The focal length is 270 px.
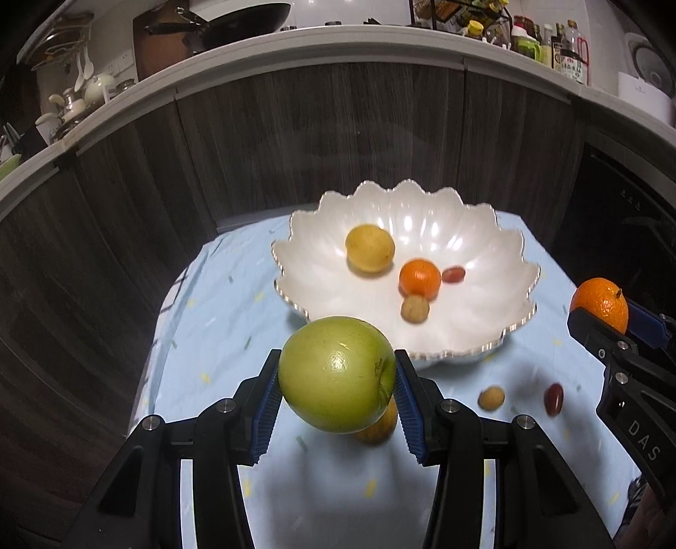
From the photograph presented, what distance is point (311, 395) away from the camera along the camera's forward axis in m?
0.079

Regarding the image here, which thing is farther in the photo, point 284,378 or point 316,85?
point 316,85

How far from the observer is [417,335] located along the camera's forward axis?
244mm

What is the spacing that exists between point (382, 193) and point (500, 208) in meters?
0.448

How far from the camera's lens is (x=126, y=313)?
618 mm

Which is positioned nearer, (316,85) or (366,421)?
(366,421)

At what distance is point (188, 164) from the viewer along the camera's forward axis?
46.9 cm

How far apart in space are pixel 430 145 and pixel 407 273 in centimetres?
37.8

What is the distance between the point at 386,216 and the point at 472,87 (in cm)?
37.7

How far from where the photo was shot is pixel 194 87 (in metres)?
0.361

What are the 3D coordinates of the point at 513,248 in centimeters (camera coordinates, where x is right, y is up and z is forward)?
(20.3, 3.2, 25.7)

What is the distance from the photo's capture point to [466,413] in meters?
0.065

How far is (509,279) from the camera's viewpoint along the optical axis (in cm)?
24.8

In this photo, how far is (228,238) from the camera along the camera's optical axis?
1.317 ft

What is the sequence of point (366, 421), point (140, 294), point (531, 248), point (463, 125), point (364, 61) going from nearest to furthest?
point (366, 421) → point (531, 248) → point (364, 61) → point (463, 125) → point (140, 294)

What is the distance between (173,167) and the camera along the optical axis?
0.466 meters

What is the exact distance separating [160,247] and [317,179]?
1.499 feet

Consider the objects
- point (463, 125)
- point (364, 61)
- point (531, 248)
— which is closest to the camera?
point (531, 248)

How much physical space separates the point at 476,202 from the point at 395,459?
0.619 metres

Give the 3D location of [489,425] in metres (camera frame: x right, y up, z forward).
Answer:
(0.047, -0.046, 0.062)

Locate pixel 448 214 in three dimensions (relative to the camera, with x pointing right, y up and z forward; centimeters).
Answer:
(15.2, 8.4, 33.8)

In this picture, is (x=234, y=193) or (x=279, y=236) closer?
(x=279, y=236)

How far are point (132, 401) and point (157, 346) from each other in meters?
0.588
